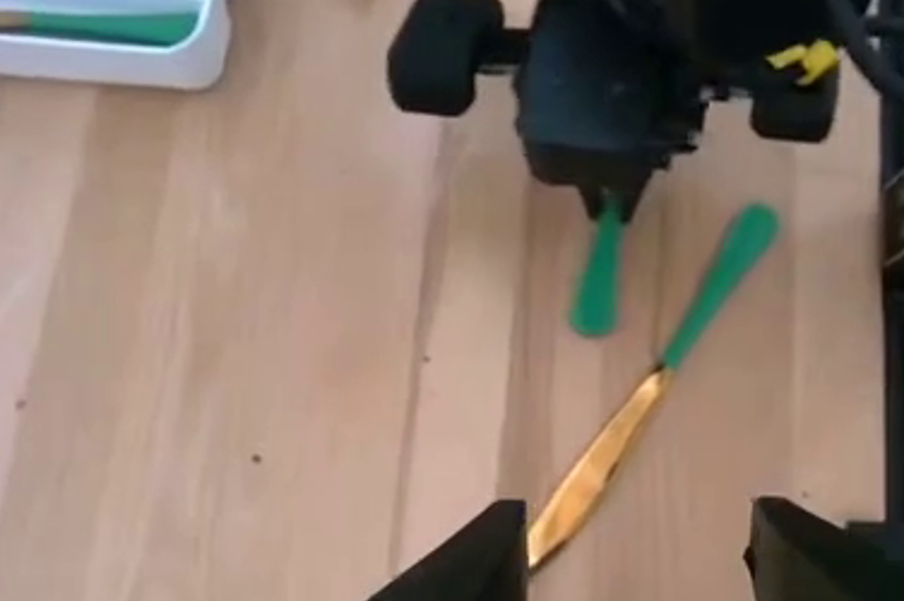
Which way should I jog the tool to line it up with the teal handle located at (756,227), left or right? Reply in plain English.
right

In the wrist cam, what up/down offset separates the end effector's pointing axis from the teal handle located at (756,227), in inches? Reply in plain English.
Nudge it 0.2 inches up.

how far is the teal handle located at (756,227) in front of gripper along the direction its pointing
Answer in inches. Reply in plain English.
About 12.3 inches, forward only.

